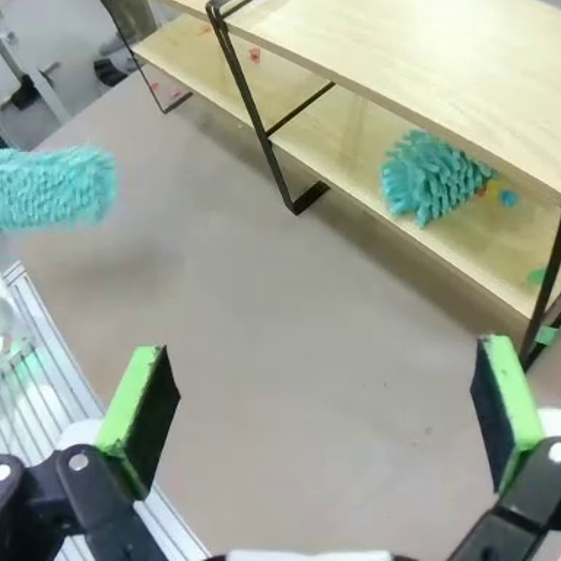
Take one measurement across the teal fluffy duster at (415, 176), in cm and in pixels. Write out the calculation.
Real size ≈ 9.0 cm
Edges: (388, 161), (461, 202)
Size in pixels = √((461 − 388)² + (202 − 161)²) = 84 px
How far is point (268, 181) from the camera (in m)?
0.849
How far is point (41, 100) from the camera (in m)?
2.636
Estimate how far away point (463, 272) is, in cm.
50.0
